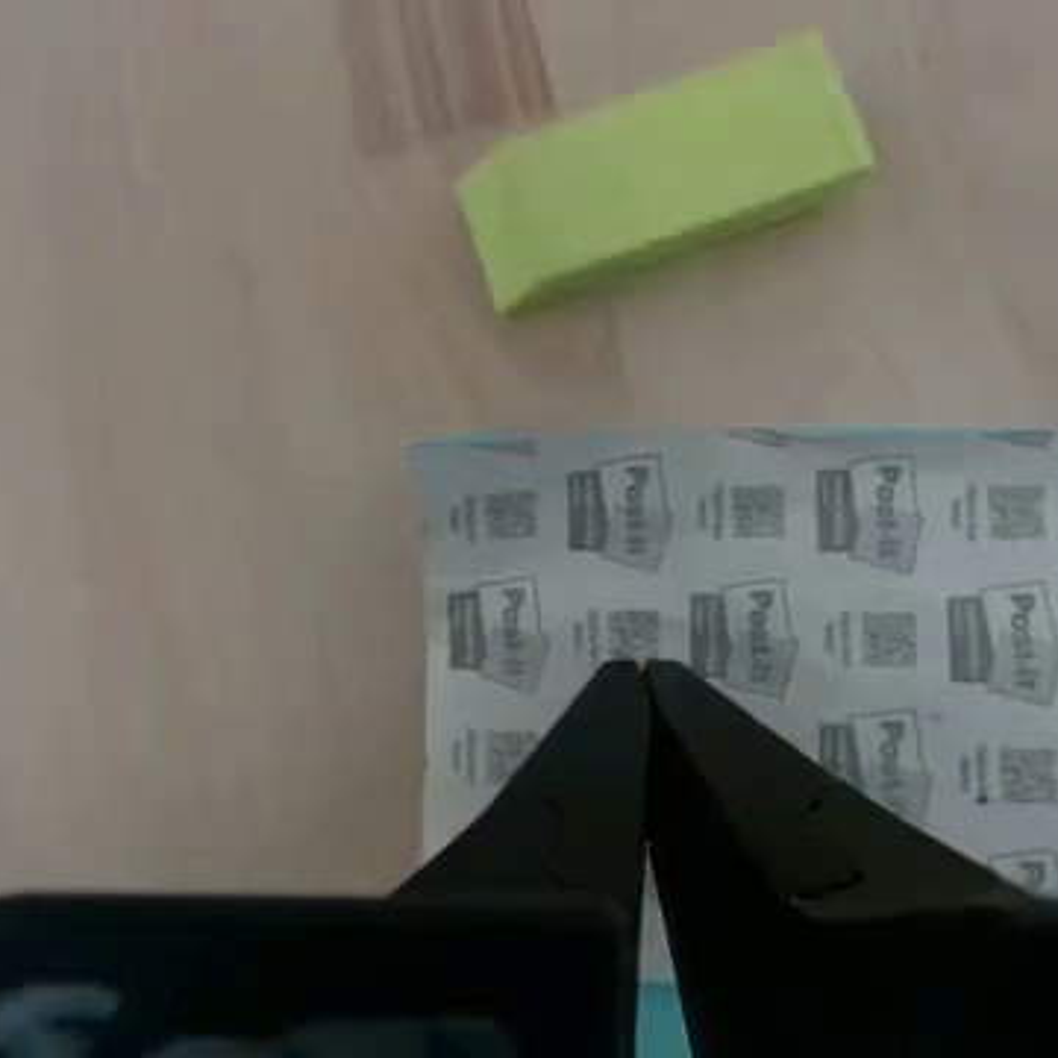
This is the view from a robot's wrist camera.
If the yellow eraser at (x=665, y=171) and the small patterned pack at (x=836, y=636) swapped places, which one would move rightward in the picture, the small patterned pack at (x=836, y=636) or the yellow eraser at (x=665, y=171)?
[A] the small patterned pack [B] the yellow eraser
B
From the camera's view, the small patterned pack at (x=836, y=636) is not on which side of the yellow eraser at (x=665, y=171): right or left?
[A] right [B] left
B
